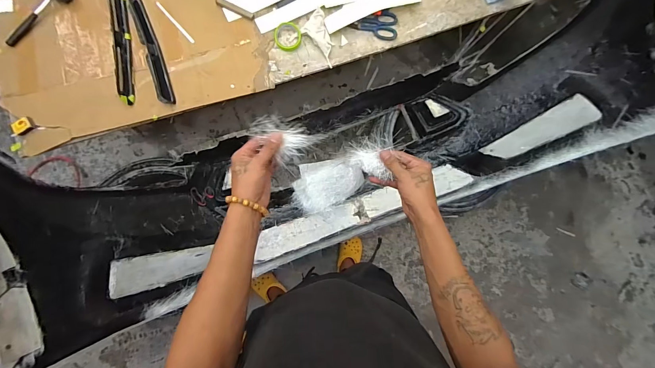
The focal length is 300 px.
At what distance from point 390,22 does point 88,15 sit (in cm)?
101.3

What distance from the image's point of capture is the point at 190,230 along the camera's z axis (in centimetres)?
110.6

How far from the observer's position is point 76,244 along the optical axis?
32.97 inches

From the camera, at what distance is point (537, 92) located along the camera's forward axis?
107.7 centimetres

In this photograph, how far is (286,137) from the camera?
1.650 feet

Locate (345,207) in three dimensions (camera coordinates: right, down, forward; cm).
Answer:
(7.2, 9.3, 119.4)

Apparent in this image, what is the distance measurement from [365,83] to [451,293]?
4.568 feet

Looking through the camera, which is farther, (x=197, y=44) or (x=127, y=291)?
(x=197, y=44)

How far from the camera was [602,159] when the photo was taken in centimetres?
164.2

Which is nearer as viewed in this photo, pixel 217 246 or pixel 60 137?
pixel 217 246

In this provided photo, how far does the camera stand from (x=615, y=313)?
1.558 meters

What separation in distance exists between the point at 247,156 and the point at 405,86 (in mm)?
959

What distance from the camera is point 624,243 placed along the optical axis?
1.591 m

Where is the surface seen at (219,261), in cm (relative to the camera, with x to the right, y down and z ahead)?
(-15.2, 10.9, 42.7)

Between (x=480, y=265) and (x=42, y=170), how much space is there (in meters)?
2.117

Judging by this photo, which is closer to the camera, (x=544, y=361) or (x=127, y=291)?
(x=127, y=291)

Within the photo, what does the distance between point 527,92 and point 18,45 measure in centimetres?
170.2

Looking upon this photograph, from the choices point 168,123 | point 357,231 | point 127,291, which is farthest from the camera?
point 168,123

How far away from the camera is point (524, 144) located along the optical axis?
3.604 feet

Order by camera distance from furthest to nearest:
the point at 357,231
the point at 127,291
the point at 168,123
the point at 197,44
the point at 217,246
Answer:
the point at 168,123, the point at 357,231, the point at 197,44, the point at 127,291, the point at 217,246

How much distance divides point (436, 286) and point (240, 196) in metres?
0.329

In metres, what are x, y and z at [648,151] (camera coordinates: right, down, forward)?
(1.757, -0.177, 1.671)

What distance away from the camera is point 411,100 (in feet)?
4.287
